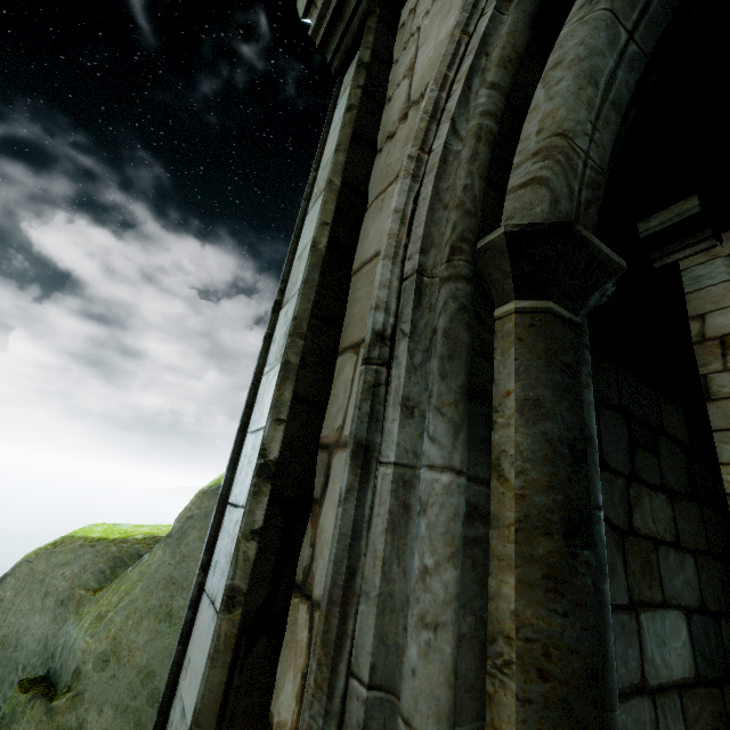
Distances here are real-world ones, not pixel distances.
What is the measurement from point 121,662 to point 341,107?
13.5 ft

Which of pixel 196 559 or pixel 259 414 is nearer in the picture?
pixel 259 414

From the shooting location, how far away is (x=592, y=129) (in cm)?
105

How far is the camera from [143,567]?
3111 mm

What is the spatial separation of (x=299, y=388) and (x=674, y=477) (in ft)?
9.18

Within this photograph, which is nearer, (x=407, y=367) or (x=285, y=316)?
(x=407, y=367)

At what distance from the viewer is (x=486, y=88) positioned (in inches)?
41.7

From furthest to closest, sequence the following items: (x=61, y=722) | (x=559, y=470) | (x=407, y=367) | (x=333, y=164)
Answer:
(x=61, y=722) > (x=333, y=164) > (x=407, y=367) > (x=559, y=470)

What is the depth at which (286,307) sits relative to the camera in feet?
5.81

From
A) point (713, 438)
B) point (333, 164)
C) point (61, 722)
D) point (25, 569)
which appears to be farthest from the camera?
point (25, 569)

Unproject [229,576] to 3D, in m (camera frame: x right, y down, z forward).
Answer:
(-0.40, 0.63, 1.08)

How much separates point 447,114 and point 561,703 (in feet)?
4.93

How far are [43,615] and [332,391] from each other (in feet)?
13.7

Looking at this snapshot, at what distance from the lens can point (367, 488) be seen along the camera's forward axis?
0.87 m

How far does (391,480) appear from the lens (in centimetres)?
82

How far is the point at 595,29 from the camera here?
3.32 ft

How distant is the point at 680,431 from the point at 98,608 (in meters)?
4.87

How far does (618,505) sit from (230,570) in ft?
7.09

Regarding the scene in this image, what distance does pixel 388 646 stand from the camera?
28.3 inches

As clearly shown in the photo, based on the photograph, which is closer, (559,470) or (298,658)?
(559,470)

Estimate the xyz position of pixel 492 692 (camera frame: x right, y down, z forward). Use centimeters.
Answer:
(24, 61, 68)

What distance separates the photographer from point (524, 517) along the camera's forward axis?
750 mm

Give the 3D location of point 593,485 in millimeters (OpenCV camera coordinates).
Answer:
(610, 321, 974)
